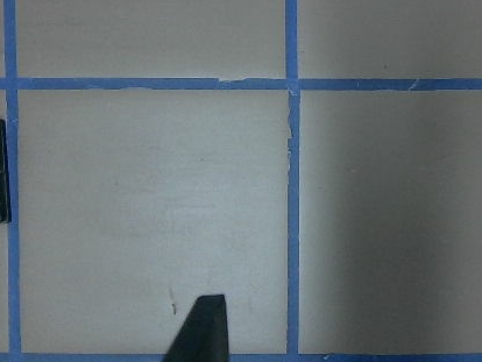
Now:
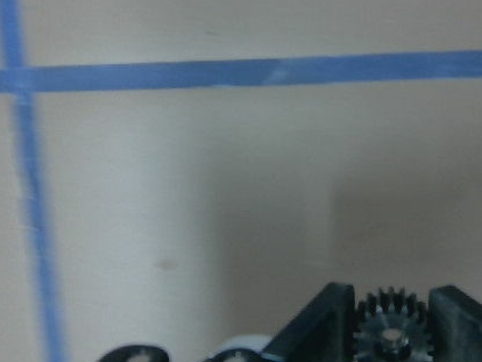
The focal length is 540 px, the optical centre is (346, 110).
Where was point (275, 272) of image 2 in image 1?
[408, 174]
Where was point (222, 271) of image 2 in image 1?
[384, 173]
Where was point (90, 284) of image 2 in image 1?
[320, 179]
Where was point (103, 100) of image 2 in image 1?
[334, 94]
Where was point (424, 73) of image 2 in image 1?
[476, 87]
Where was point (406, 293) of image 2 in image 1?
on the gripper
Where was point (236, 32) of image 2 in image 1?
[396, 66]
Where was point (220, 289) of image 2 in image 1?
[382, 181]
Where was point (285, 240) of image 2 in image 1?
[413, 159]
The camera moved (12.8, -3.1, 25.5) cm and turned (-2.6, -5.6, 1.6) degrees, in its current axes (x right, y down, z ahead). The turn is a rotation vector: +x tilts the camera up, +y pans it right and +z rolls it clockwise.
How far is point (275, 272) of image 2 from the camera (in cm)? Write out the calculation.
Same point in image 1: (408, 174)
Lens distortion: small
Without the rotation = (408, 174) rotated by (2.6, 5.6, -1.6) degrees = (463, 148)
Shift in x = 463 - 275 = 188 px
Pixels from centre = 463 - 346 = 117 px
Depth = (focal length × move right - pixels from centre × move ahead) / shift = (540 × 12.8 - 117 × 25.5) / 188 = (6912 - 2983.5) / 188 = 3928.5 / 188 = 20.9 cm
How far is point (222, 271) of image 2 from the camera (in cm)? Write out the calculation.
Same point in image 1: (384, 173)
Lens distortion: small
Without the rotation = (384, 173) rotated by (2.6, 5.6, -1.6) degrees = (439, 147)
Shift in x = 439 - 222 = 217 px
Pixels from centre = 439 - 346 = 93 px
Depth = (focal length × move right - pixels from centre × move ahead) / shift = (540 × 12.8 - 93 × 25.5) / 217 = (6912 - 2371.5) / 217 = 4540.5 / 217 = 20.9 cm
